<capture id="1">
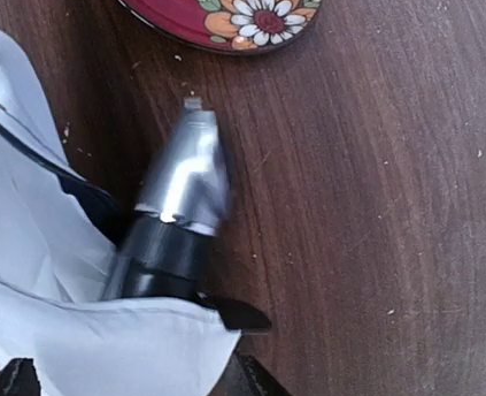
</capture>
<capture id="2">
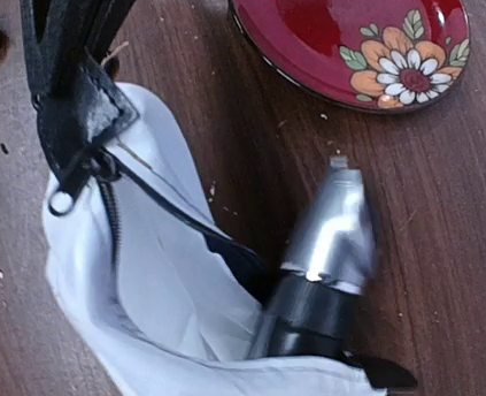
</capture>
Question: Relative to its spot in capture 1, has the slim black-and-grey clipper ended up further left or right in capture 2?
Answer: right

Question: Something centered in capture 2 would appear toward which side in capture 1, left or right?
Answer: left

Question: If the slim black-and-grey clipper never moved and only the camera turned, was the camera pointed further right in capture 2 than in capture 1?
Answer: no

